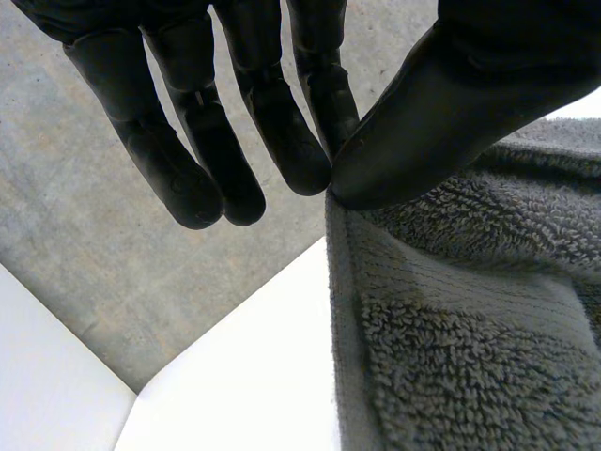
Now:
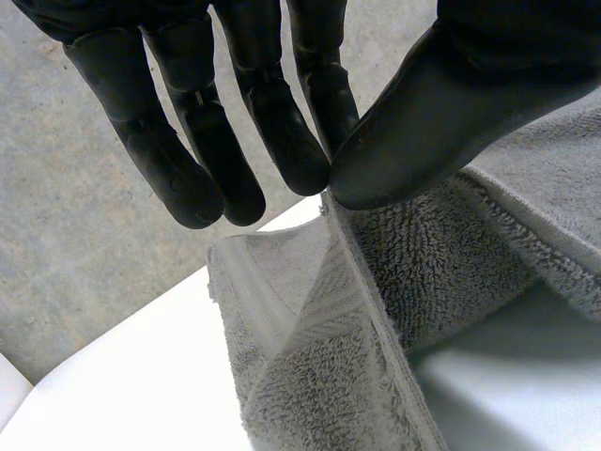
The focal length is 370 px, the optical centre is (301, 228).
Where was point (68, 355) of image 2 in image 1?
[161, 366]
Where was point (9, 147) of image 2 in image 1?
[95, 183]
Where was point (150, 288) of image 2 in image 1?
[228, 300]
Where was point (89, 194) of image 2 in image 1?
[165, 218]
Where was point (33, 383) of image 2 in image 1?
[136, 392]
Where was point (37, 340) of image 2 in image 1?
[134, 353]
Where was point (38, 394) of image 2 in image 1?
[141, 401]
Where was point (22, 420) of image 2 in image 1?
[134, 428]
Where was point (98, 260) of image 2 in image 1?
[179, 278]
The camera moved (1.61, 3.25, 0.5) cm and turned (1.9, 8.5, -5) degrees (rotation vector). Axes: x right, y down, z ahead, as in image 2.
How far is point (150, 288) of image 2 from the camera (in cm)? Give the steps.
Match in image 1: (228, 300)
Lens distortion: small
Without the rotation = (228, 300) rotated by (-1.9, -8.5, 5) degrees = (161, 307)
Parallax in y = 307 - 288 = 19 px
Pixels from centre = 307 - 228 = 79 px
Depth = (focal length * move down - pixels from centre * move ahead) / parallax = (370 * 3.25 - 79 * 0.5) / 19 = (1202.5 - 39.5) / 19 = 1163 / 19 = 61.2 cm
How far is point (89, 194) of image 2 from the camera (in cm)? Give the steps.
Match in image 1: (165, 218)
Lens distortion: small
Without the rotation = (165, 218) rotated by (-1.9, -8.5, 5) degrees = (100, 215)
Parallax in y = 215 - 194 = 21 px
Pixels from centre = 215 - 228 = -13 px
Depth = (focal length * move down - pixels from centre * move ahead) / parallax = (370 * 3.25 - (-13) * 0.5) / 21 = (1202.5 - (-6.5)) / 21 = 1209 / 21 = 57.6 cm
